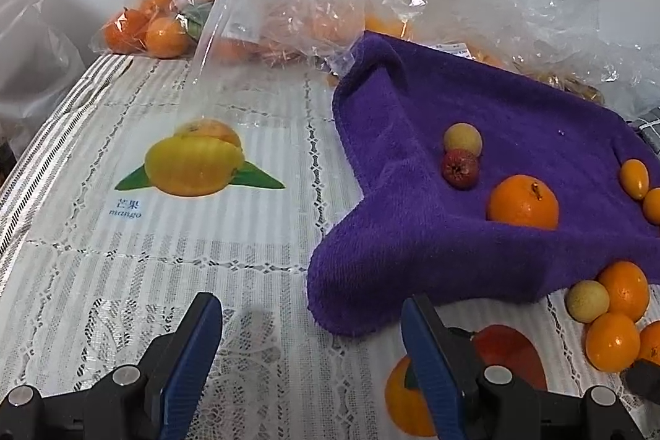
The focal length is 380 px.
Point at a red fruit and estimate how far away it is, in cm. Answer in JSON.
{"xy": [460, 169], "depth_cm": 20.8}
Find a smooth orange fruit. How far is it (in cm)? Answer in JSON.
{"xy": [612, 336], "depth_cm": 13.4}
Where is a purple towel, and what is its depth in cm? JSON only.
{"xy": [415, 233], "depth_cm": 14.4}
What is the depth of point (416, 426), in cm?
12.1
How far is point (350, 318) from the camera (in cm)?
14.4
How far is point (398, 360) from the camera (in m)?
0.140
